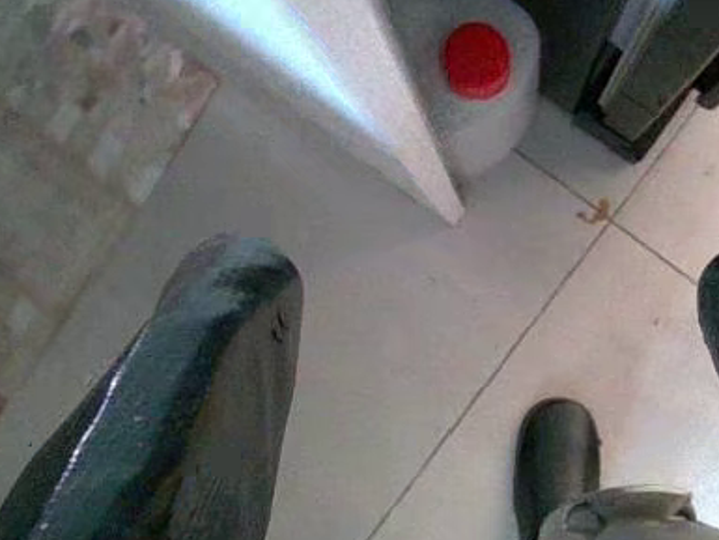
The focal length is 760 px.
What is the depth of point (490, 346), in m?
0.668
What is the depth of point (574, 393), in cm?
66.3
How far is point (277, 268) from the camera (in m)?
0.090
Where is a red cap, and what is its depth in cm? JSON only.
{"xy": [477, 58], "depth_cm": 44.6}
